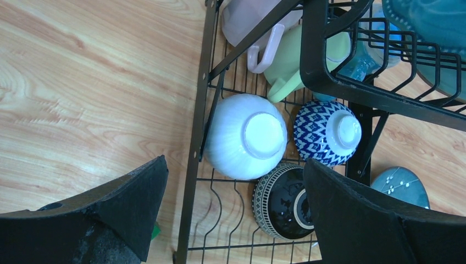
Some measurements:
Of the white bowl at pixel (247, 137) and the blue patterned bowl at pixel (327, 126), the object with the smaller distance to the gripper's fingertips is the white bowl.
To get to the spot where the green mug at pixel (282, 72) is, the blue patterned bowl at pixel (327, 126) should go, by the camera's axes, 7.0 cm to the left, 7.2 cm up and 2.0 cm back.
